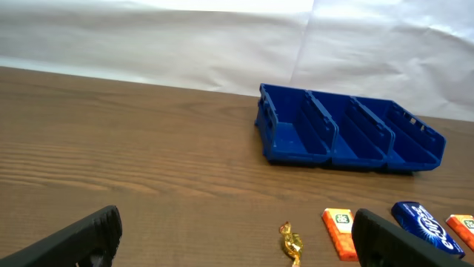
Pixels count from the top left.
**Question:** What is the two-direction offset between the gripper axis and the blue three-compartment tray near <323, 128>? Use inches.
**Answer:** To center the blue three-compartment tray near <323, 128> on the tool axis, the gripper moves 5.6 inches right and 3.7 inches down.

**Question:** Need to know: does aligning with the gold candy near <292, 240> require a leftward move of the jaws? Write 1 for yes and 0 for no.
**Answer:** 0

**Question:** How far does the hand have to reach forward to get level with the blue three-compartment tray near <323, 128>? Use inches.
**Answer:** About 11.7 inches, forward only.

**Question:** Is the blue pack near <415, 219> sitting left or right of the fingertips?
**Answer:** right

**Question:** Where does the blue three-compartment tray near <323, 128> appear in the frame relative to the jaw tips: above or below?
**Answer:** The blue three-compartment tray near <323, 128> appears above the jaw tips in the frame.

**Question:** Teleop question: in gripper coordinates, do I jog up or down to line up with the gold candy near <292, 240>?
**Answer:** For pointing at the gold candy near <292, 240>, the required vertical shift in the end effector's frame is down.

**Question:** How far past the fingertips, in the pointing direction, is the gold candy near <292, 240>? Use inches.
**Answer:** 4.8 inches along the approach axis.

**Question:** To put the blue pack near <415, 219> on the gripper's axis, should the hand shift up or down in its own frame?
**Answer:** In gripper coordinates, pointing straight at the blue pack near <415, 219> requires the gripper to move down.

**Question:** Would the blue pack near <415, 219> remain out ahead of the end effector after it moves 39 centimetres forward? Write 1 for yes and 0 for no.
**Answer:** 0

